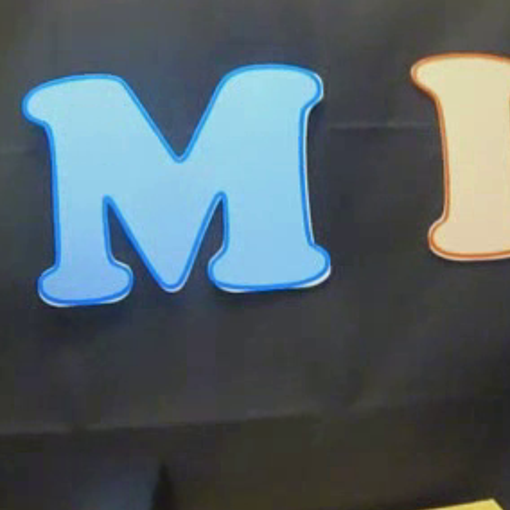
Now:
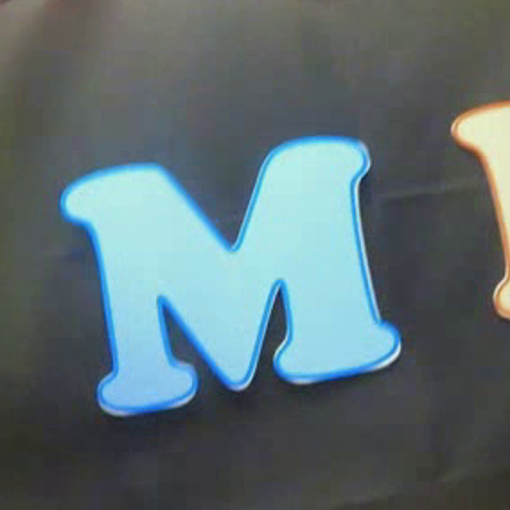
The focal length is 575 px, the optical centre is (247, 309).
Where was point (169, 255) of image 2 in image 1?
[120, 160]
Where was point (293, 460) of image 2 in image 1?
[212, 368]
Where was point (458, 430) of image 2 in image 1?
[375, 357]
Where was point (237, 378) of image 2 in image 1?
[171, 281]
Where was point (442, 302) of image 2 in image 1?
[376, 232]
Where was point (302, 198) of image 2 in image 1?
[253, 119]
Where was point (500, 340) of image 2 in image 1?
[429, 275]
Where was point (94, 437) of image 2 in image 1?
[29, 328]
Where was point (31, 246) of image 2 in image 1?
out of view
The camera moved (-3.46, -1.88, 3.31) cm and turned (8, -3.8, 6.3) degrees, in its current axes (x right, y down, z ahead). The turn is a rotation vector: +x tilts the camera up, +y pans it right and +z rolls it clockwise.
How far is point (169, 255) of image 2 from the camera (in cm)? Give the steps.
In image 1: (120, 160)
Lens distortion: too large to triangulate
Depth by eye ~ 63.5 cm
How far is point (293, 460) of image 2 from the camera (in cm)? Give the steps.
In image 1: (212, 368)
Lens distortion: too large to triangulate
Depth by eye ~ 63.5 cm
